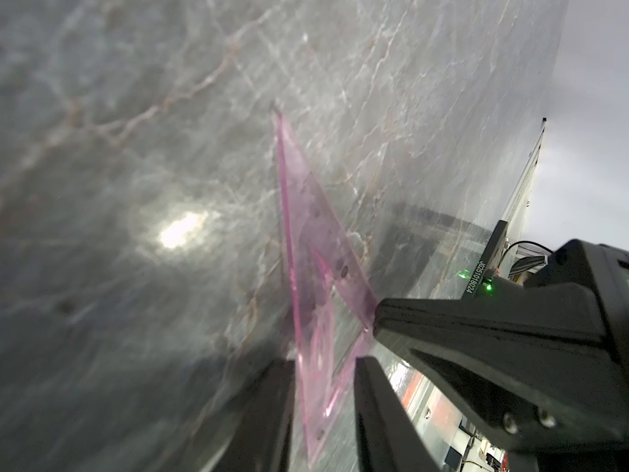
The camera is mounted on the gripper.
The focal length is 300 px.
Operator: In the wrist view, how should the gripper be shifted to sit in line with the purple triangle ruler? Roughly is fine. Say it as you would aloud.
Robot: zero inches right, one inch up
Operator: Estimate the distance between the camera and the purple triangle ruler. Roughly is fine. Say it as you would aloud.
Robot: four inches
